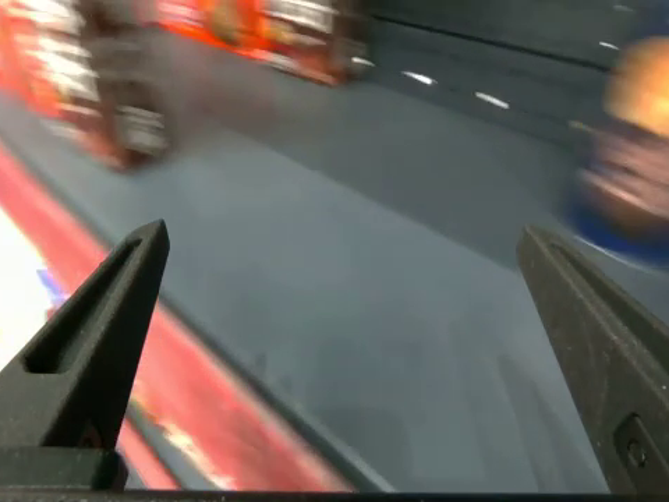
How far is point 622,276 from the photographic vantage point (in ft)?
0.87

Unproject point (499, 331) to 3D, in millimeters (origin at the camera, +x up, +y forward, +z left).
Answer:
(-40, 231, -82)

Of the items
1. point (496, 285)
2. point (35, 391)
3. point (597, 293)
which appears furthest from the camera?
point (496, 285)

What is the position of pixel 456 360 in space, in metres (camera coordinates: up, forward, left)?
(-0.051, 0.216, -0.057)

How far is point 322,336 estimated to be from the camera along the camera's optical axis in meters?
0.22

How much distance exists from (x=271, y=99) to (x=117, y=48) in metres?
0.14

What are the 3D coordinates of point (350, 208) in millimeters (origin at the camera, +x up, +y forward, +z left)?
(27, 287, -10)

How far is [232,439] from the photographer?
0.653 feet

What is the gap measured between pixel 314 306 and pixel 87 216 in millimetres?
151

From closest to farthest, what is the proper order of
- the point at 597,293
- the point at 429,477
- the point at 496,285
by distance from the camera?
1. the point at 597,293
2. the point at 429,477
3. the point at 496,285

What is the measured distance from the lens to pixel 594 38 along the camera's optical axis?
30.9cm

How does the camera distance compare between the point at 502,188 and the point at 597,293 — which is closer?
the point at 597,293

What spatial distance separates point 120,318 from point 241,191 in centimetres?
20.9

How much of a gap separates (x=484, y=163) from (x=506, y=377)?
6.94 inches

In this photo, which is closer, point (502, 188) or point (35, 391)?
point (35, 391)

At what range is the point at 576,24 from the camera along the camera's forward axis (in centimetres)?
31.2

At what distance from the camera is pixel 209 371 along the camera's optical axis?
200 mm

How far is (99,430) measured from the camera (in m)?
0.08

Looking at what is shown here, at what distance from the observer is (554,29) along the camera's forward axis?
0.32 metres

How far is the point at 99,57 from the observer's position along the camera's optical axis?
26.8 cm

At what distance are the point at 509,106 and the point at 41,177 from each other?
34.5 centimetres

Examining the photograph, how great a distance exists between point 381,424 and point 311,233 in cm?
11.8
